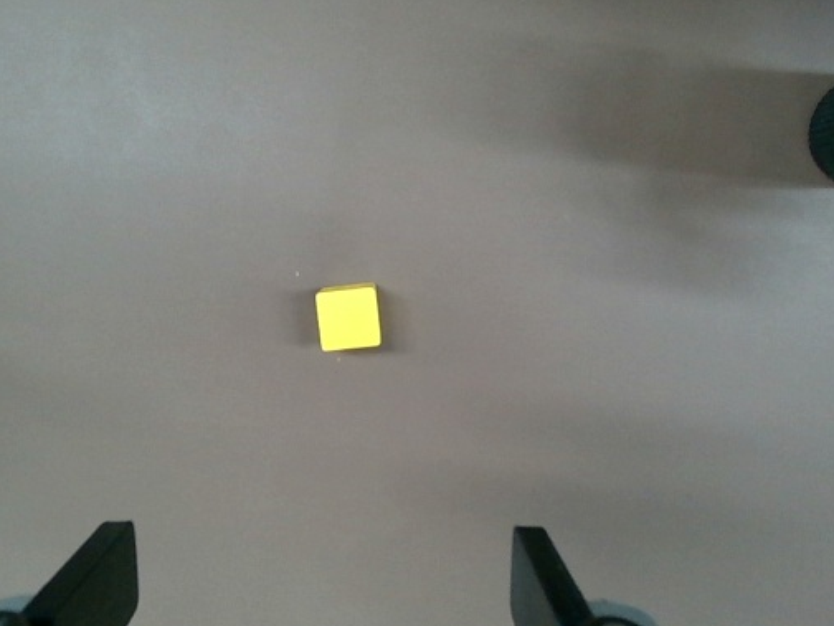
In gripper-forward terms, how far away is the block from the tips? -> 14.4 inches
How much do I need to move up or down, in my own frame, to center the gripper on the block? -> Up 0.8 inches
